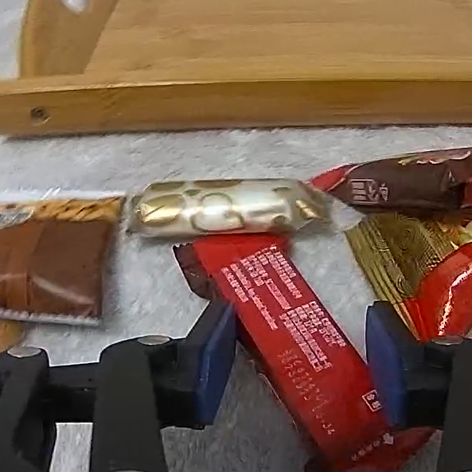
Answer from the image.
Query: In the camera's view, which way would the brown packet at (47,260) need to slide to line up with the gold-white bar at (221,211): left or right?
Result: right
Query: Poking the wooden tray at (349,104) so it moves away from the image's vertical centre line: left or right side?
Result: left
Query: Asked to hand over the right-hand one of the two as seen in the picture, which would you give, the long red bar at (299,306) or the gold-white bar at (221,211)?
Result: the long red bar
